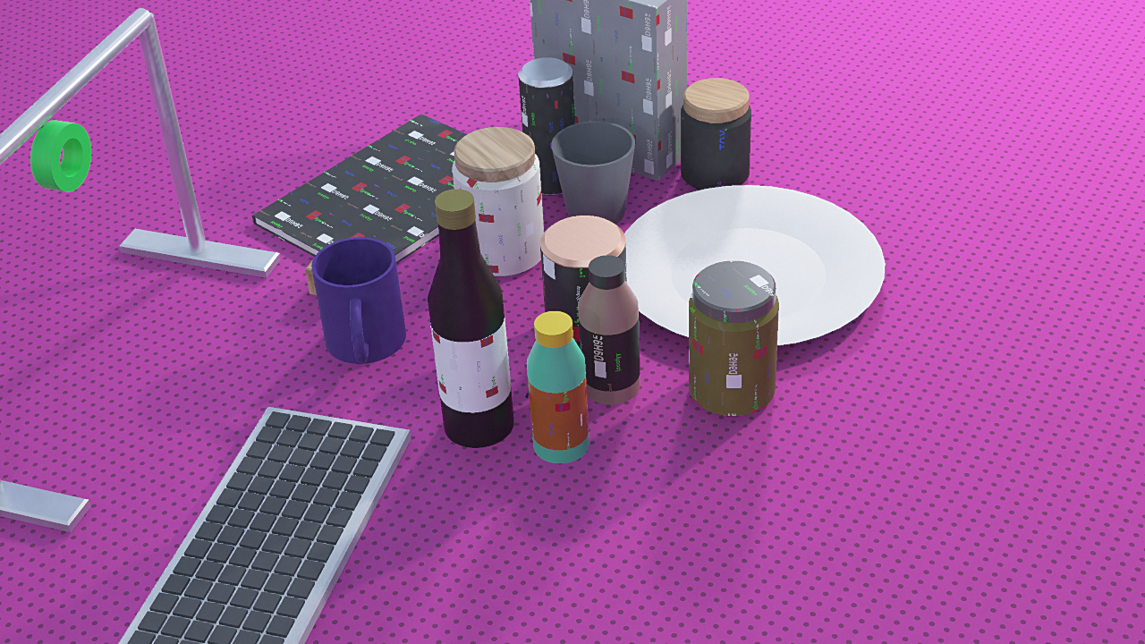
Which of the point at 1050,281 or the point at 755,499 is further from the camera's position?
the point at 1050,281

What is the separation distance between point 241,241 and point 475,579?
0.521m

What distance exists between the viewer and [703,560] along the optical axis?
1.247 metres

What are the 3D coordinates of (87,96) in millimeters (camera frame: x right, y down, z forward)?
(-551, -256, 1839)

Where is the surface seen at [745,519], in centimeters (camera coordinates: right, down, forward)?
(13.7, 15.6, 127.9)

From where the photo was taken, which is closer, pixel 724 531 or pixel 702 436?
pixel 724 531

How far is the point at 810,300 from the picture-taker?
4.867 feet

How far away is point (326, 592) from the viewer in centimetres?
122.7

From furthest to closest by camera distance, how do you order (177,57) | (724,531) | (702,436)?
(177,57) → (702,436) → (724,531)

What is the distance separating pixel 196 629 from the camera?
119.4 cm

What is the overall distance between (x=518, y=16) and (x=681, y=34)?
400 millimetres

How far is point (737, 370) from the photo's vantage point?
133.2 centimetres

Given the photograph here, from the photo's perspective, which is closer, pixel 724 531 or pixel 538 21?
pixel 724 531

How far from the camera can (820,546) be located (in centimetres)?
125.3

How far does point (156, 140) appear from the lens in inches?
69.20

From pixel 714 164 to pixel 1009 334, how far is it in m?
0.341

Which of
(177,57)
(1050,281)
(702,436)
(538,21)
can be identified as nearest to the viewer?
(702,436)

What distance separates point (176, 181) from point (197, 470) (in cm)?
31.2

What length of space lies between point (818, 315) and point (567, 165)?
11.07 inches

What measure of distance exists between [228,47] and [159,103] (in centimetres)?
46.5

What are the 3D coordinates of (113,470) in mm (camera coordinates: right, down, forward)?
(-384, 125, 1355)

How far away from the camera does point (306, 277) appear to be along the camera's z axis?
1.553 metres

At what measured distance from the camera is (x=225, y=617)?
47.29 inches
